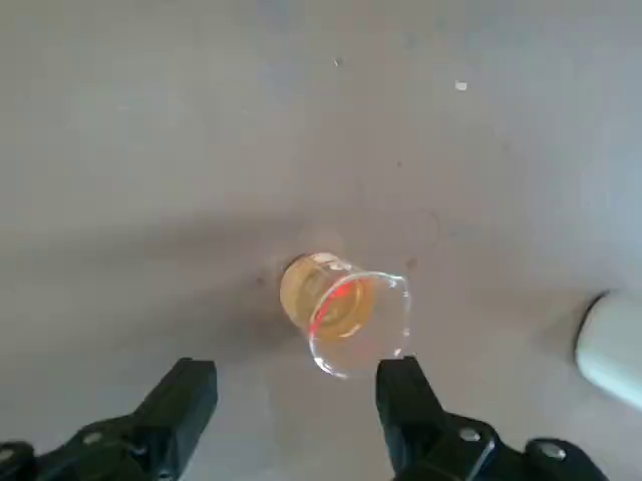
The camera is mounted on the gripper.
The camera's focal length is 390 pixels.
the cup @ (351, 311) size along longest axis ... 11 cm
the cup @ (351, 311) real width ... 7 cm
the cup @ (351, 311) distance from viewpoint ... 32 cm
